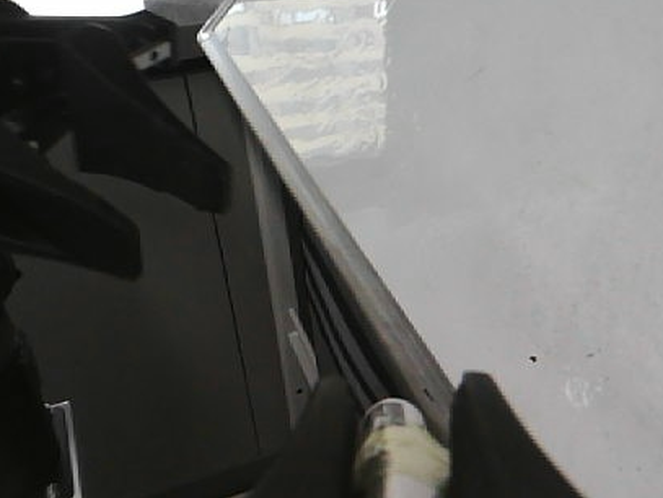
how about the point at x=479, y=217, is it farther than 30 in from the camera
No
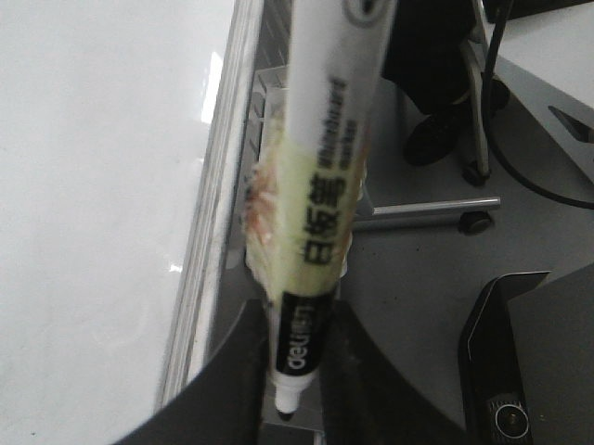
how about the point at x=173, y=242, is it farther than 20 in from the camera
No
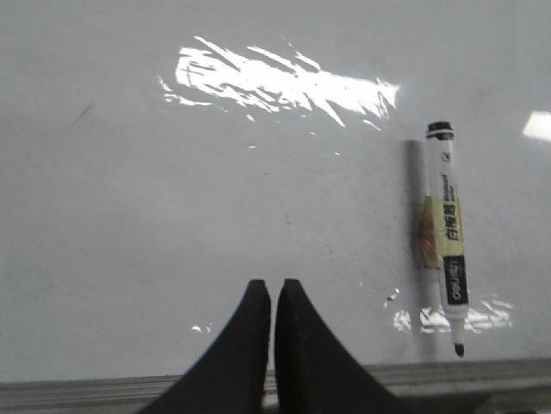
how about the point at x=368, y=166, is it farther than 6 in from the camera
Yes
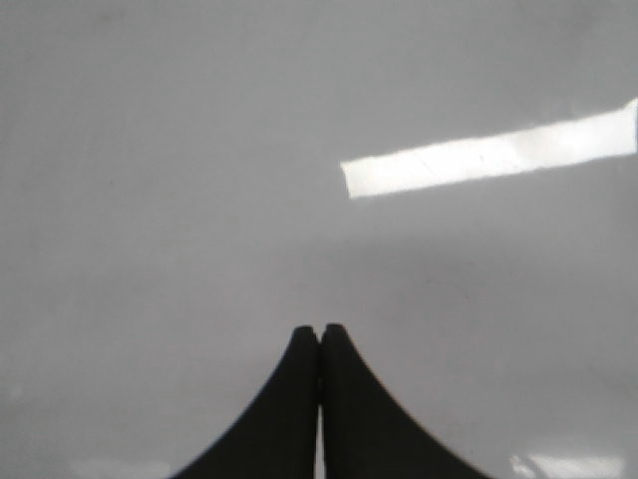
how about the point at x=38, y=253, is it farther than 30 in from the camera
No
